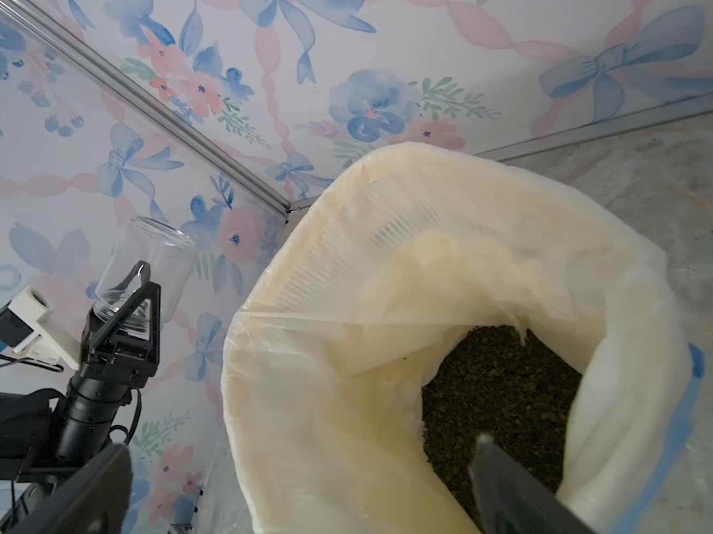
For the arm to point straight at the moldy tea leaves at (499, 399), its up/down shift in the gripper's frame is 214 mm down.
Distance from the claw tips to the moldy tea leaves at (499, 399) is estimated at 373 mm.
